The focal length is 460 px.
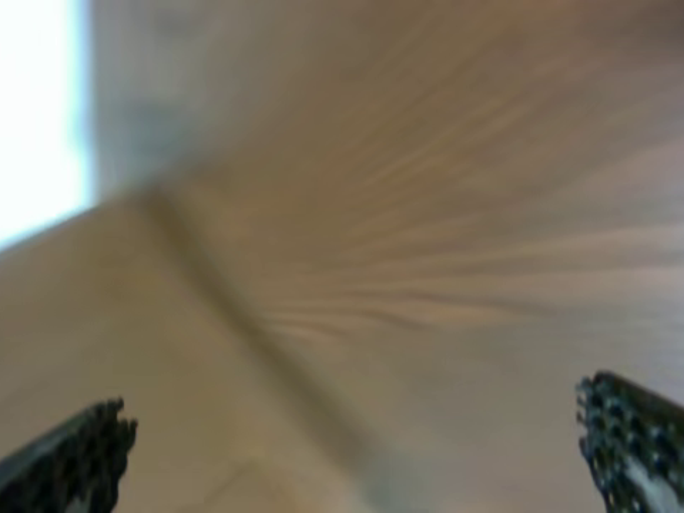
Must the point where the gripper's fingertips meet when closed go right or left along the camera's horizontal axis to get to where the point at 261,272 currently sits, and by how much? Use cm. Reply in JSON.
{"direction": "left", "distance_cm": 6.7}

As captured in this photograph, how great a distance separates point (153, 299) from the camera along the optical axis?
84.3cm

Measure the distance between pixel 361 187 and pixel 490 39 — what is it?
10.0cm

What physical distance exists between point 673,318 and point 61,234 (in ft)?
3.179

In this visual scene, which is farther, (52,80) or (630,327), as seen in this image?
(52,80)

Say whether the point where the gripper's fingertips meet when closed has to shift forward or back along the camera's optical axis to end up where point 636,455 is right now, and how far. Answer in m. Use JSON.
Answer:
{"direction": "back", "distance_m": 0.026}

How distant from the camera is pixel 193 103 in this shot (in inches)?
12.43

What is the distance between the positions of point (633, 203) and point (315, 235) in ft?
0.603

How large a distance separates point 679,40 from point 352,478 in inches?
20.23

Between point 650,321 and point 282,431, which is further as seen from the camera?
point 282,431

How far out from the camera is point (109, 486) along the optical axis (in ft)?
0.287

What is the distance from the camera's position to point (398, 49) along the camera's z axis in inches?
6.76

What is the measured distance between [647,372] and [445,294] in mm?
89

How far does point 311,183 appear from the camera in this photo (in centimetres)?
26.3

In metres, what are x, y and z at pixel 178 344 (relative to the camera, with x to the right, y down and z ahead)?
(-0.321, 0.172, 0.905)

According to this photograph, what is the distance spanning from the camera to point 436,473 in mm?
352

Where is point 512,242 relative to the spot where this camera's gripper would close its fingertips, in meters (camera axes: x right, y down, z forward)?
(0.068, -0.040, 0.087)

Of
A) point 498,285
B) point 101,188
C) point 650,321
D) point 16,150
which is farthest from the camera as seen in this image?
point 101,188

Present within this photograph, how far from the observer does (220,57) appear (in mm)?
261

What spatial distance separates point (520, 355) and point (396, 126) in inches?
4.64

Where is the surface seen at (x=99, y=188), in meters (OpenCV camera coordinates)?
(-0.370, -0.103, 0.696)

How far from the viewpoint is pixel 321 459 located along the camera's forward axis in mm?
578

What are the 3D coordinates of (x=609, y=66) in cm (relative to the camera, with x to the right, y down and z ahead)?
(7.3, -5.2, 12.5)

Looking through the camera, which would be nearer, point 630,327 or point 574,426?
point 574,426

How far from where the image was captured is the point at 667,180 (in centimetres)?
13.0

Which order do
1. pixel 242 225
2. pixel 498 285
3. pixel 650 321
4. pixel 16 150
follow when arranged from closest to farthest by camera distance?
pixel 650 321, pixel 498 285, pixel 242 225, pixel 16 150

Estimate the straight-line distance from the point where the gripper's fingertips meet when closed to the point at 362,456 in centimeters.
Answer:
39.8
